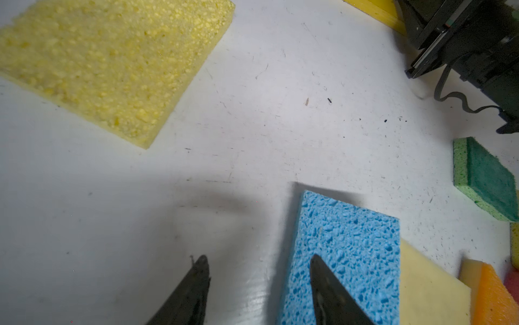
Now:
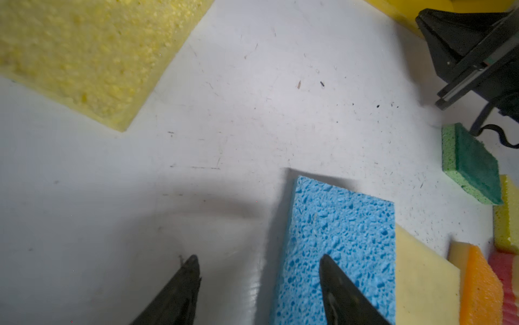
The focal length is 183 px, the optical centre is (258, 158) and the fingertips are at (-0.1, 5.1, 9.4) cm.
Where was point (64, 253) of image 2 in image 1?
[93, 256]
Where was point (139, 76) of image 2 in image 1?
[162, 100]
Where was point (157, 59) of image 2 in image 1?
[178, 85]
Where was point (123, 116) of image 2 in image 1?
[148, 136]
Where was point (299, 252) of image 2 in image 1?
[304, 264]
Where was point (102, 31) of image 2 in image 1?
[132, 61]
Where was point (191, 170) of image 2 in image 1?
[205, 184]
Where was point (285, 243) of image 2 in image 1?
[291, 255]
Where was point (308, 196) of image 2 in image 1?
[314, 210]
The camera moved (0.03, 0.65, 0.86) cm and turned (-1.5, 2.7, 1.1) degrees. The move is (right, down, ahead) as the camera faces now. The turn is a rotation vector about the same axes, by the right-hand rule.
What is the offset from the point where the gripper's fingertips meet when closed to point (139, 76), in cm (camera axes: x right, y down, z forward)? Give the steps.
Same point in image 1: (162, 100)
Lens distortion: small
Without the rotation = (162, 100) rotated by (1.5, -2.7, -1.1) degrees = (149, 95)
Disparity in y = 95 - 76 = 19 px
Pixels from centre = 95 - 158 = -63 px
Depth = (focal length * move down - pixels from centre * move ahead) / disparity = (183 * 0.65 - (-63) * 0.86) / 19 = (118.95 - (-54.18)) / 19 = 173.13 / 19 = 9.1 cm
Right of the camera ≈ -6.0 cm
Down from the camera ≈ -3.8 cm
From the fingertips = (right, down, depth) - fingertips = (-6.0, -3.8, 9.1) - (-0.1, 5.1, 9.4) = (-5.9, -8.9, -0.3) cm
Between the fingers? no
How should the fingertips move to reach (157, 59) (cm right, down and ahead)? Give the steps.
Same point in image 1: (178, 85)
Lens distortion: small
Without the rotation = (178, 85) rotated by (1.5, -2.7, -1.1) degrees = (165, 79)
Disparity in y = 79 - 59 = 20 px
Pixels from centre = 79 - 158 = -79 px
Depth = (focal length * move down - pixels from centre * move ahead) / disparity = (183 * 0.65 - (-79) * 0.86) / 20 = (118.95 - (-67.94)) / 20 = 186.89 / 20 = 9.3 cm
Right of the camera ≈ -5.2 cm
Down from the camera ≈ -4.7 cm
From the fingertips = (right, down, depth) - fingertips = (-5.2, -4.7, 9.3) - (-0.1, 5.1, 9.4) = (-5.1, -9.8, -0.1) cm
Between the fingers? no
